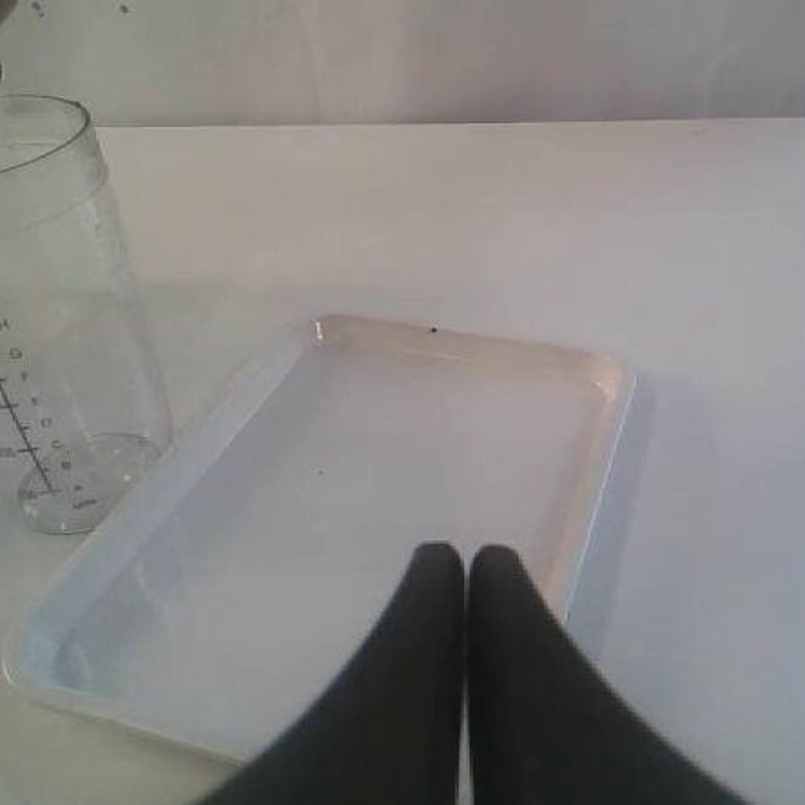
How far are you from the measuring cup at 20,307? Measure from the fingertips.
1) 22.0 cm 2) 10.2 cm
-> 1
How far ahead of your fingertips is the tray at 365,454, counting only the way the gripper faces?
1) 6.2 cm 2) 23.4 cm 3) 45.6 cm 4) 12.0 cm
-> 2
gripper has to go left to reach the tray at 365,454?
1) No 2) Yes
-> 2
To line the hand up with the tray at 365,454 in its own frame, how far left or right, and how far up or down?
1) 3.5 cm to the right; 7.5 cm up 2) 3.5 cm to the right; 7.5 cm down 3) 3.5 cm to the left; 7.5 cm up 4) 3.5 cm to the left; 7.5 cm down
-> 4
